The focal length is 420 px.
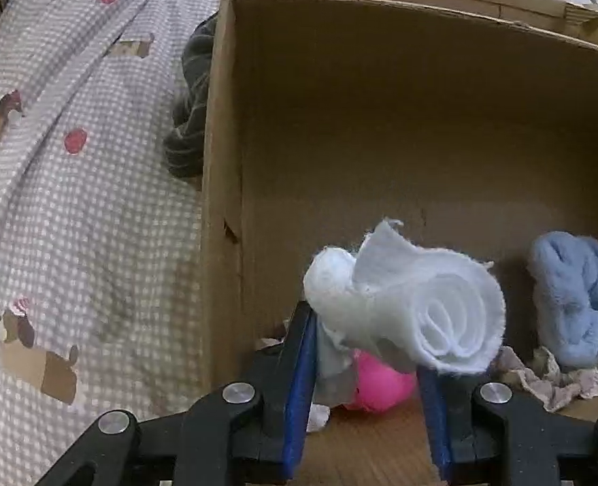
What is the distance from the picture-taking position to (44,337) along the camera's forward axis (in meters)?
0.215

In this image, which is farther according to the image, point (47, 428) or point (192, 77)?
point (192, 77)

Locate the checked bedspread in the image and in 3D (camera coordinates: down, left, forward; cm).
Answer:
(98, 163), at (-5.4, 14.7, 27.7)

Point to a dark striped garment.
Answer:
(190,108)

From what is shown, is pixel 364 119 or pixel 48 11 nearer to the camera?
pixel 364 119

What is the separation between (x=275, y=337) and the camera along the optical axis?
225 mm

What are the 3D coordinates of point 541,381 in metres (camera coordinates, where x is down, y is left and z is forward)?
(0.075, -0.120, 0.181)

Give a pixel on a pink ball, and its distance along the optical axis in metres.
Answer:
(381, 387), 0.191 metres

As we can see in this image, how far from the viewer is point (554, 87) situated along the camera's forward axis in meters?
0.192

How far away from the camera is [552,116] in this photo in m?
0.231

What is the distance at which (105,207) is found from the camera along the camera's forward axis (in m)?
0.263

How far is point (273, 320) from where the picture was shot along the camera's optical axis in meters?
0.227

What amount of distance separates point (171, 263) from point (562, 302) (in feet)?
0.743

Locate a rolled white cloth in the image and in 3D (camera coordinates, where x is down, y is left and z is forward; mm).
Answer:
(425,305), at (12, -23, 74)

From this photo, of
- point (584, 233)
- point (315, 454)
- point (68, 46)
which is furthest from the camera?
point (68, 46)

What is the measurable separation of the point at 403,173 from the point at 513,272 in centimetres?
9.5

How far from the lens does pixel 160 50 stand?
13.31 inches

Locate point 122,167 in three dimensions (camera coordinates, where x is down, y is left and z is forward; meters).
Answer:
(-0.050, 0.127, 0.278)

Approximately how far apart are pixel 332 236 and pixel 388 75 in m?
0.093

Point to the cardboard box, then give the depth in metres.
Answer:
(459, 122), 0.247 metres

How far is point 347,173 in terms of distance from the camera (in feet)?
0.788

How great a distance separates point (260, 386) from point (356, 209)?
16.5 centimetres

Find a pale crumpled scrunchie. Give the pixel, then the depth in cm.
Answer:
(554, 377), 18.9 cm
